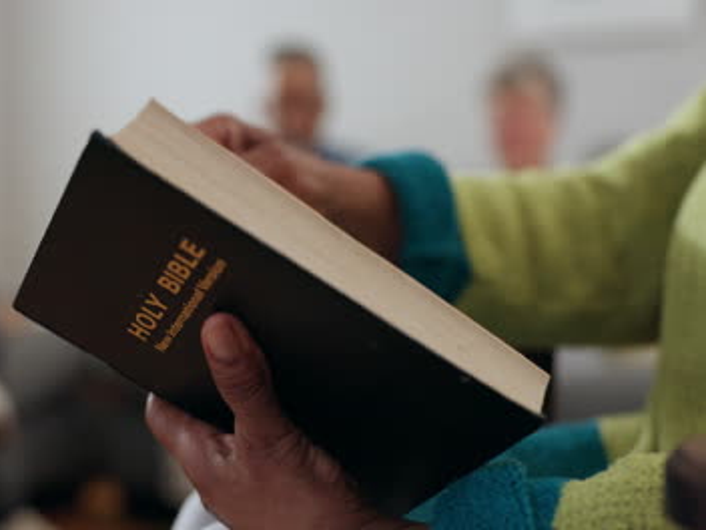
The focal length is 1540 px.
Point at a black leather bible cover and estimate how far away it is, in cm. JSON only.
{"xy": [301, 326], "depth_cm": 63.0}
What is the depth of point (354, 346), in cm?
62.5
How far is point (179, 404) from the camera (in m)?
0.70
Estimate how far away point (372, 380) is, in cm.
63.5
